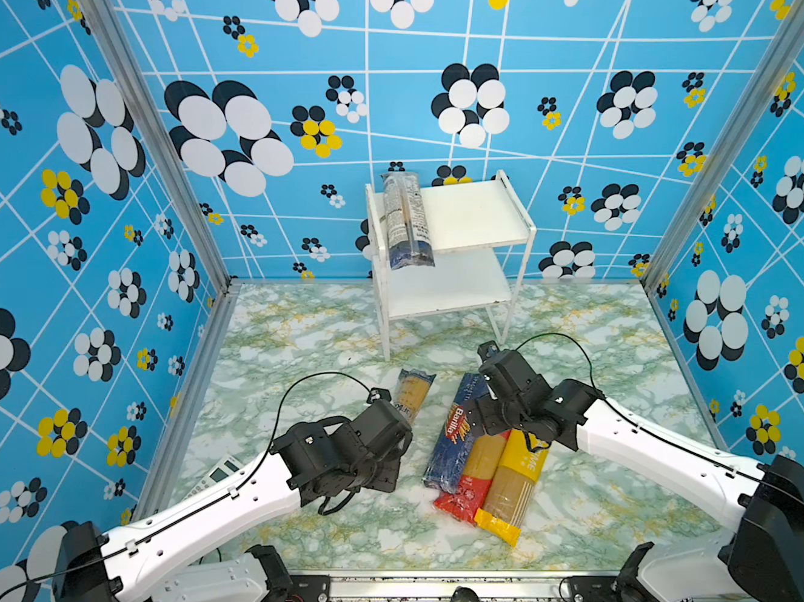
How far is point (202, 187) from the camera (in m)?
1.04
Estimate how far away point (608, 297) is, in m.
1.19
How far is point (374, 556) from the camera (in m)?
0.80
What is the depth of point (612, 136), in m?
0.95
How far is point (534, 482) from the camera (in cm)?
86.1
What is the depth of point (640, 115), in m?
0.91
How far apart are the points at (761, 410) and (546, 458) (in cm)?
43.2
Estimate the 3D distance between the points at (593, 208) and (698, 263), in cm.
28.0
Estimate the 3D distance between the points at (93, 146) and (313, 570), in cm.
83.5
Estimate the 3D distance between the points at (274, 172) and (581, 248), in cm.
79.8
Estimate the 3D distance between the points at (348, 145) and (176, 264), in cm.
49.9
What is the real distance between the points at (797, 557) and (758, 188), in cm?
75.1
